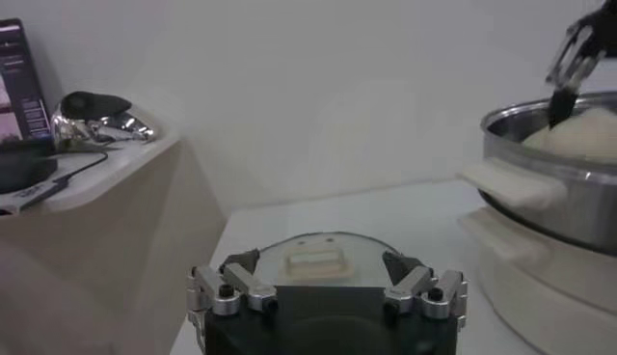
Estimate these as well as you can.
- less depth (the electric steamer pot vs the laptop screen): the electric steamer pot
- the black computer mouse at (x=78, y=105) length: 12.6cm
